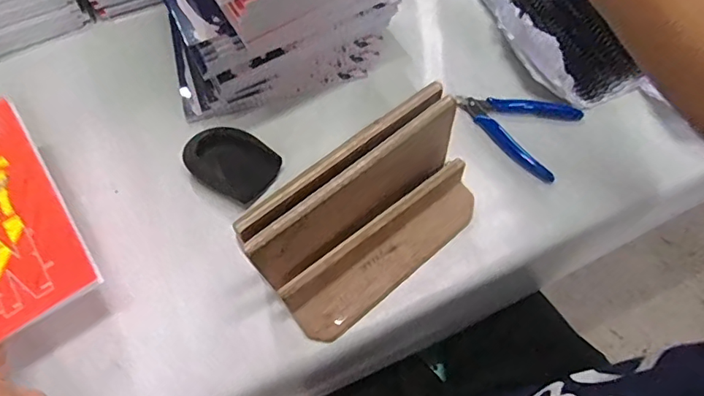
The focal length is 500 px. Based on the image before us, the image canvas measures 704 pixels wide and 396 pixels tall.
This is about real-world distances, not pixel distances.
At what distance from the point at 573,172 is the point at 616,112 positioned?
0.265 feet

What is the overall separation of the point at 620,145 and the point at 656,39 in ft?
0.612

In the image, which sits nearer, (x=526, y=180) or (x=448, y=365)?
(x=526, y=180)

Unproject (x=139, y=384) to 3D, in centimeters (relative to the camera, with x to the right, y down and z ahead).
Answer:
(-18.1, 15.9, 42.8)

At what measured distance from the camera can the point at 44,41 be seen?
57.1cm

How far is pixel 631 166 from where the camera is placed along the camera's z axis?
1.618ft

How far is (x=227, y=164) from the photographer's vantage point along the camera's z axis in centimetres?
48.7

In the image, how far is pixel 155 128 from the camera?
1.724 feet

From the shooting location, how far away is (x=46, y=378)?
424 millimetres

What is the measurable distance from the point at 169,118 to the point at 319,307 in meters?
0.261

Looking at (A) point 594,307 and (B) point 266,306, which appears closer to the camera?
(B) point 266,306

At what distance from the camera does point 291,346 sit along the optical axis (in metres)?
0.437

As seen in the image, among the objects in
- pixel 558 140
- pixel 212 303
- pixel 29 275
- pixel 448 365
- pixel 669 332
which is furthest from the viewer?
pixel 669 332

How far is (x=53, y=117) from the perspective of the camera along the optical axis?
53.4 cm

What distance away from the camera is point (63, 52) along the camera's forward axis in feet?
1.830

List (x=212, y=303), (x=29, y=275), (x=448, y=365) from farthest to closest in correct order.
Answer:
1. (x=448, y=365)
2. (x=212, y=303)
3. (x=29, y=275)

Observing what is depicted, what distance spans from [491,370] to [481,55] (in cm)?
37.2

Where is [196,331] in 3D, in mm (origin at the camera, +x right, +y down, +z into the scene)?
(-138, 118, 448)

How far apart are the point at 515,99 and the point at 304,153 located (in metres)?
0.223

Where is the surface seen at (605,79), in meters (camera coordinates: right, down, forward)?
(0.256, -0.120, 0.510)

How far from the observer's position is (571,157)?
19.53 inches

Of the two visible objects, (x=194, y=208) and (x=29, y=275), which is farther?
(x=194, y=208)

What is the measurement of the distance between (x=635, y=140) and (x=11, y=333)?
0.580 metres
